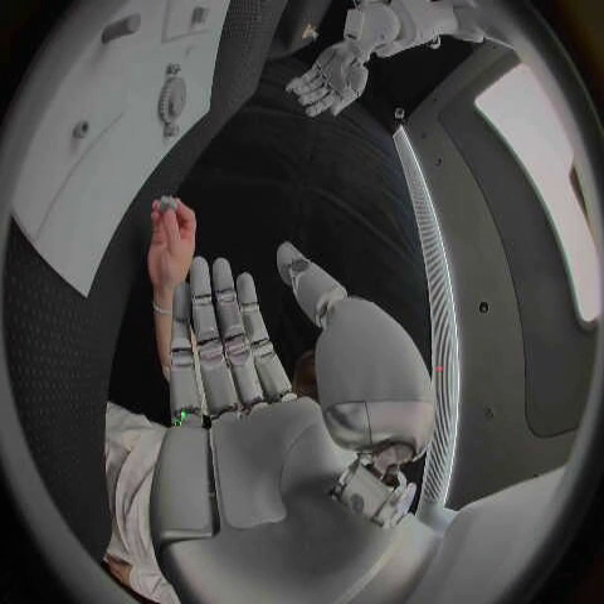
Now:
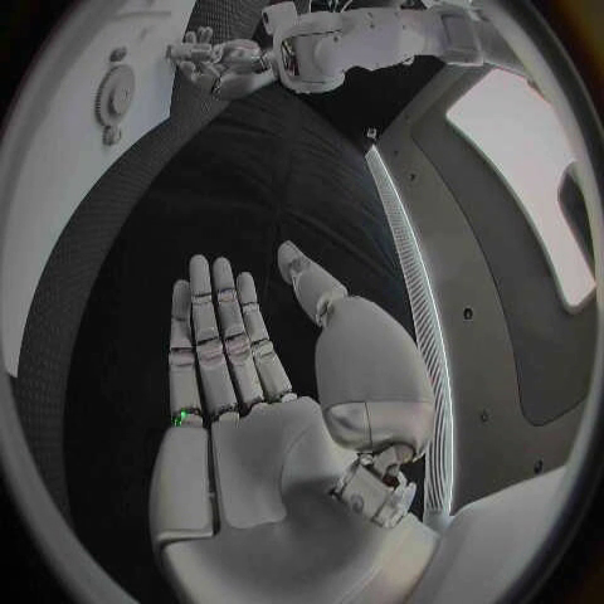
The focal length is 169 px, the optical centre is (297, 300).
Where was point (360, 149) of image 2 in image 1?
[388, 128]
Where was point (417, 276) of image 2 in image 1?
[437, 262]
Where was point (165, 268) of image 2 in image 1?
[201, 235]
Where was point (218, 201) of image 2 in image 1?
[248, 178]
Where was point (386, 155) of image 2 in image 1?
[414, 137]
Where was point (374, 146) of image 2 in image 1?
[402, 127]
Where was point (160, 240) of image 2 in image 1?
[196, 211]
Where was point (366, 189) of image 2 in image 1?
[392, 170]
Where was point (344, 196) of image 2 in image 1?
[368, 177]
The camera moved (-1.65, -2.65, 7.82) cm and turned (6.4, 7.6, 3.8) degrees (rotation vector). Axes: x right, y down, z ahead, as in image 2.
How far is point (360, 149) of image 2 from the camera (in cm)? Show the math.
In image 1: (388, 128)
Lens distortion: too large to triangulate
Estimated depth ~ 206.2 cm
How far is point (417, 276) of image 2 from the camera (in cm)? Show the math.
In image 1: (437, 262)
Lens distortion: too large to triangulate
Estimated depth ~ 130.4 cm
